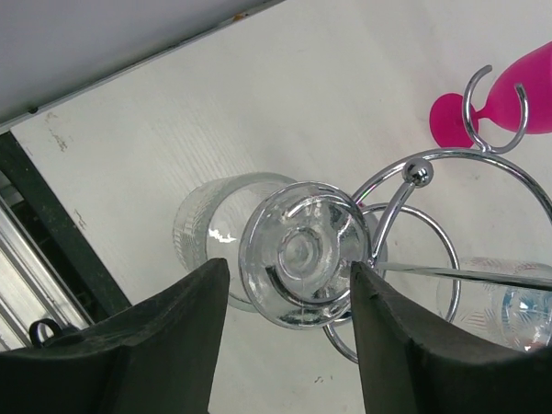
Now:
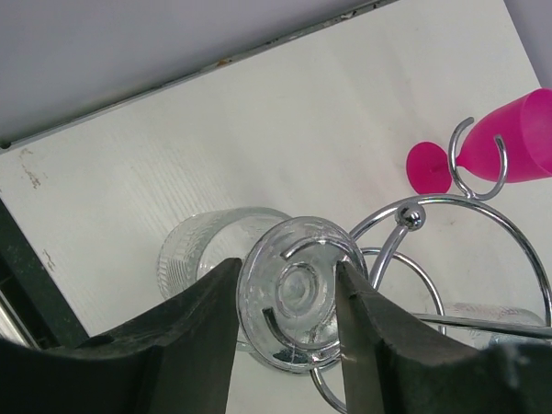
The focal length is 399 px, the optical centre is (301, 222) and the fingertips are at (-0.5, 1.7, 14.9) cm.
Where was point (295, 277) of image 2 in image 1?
[298, 241]
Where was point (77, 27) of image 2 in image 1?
out of view
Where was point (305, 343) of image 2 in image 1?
[314, 298]
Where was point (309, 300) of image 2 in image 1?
[313, 262]
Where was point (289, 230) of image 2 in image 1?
[289, 196]
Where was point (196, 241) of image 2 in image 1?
[203, 209]
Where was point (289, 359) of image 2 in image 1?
[298, 318]
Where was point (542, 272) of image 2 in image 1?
out of view
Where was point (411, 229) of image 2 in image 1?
[418, 186]
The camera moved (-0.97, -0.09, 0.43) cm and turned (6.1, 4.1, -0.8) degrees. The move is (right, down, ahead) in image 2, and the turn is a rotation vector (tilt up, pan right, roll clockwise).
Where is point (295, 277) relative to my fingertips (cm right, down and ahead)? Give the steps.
In image 1: (298, 241)
Lens distortion: small
With the camera's turn undone = (298, 241) rotated by (-6.1, -4.1, 0.8) degrees = (269, 284)
Parallax in x = 269 - 295 = -26 px
Pixels from centre = 269 - 301 = -32 px
Depth = (focal length × move right - pixels from centre × move ahead) / parallax = (399 × (-0.97) - (-32) × 0.43) / (-26) = (-387.03 - (-13.76)) / (-26) = -373.27 / (-26) = 14.4 cm
Right of the camera = (x - centre x) × depth / focal length = (295 - 301) × 14.4 / 399 = -0.2 cm
Down from the camera = (y - centre y) × depth / focal length = (277 - 222) × 14.4 / 399 = 2.0 cm
Offset = (right, down, depth) - fingertips = (-0.2, 2.0, 14.4) - (-0.5, 1.7, 14.9) = (0.3, 0.3, -0.5) cm
Would closing now pinch that exact spot? yes
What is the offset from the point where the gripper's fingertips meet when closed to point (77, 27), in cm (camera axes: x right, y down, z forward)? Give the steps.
In image 1: out of view, so can't triangulate
Depth ≈ 25.6 cm
Right of the camera ≈ -14.6 cm
Down from the camera ≈ -12.7 cm
Offset = (right, down, depth) - fingertips = (-14.6, -12.7, 25.6) - (-0.5, 1.7, 14.9) = (-14.1, -14.4, 10.7) cm
Would closing now pinch that exact spot? no
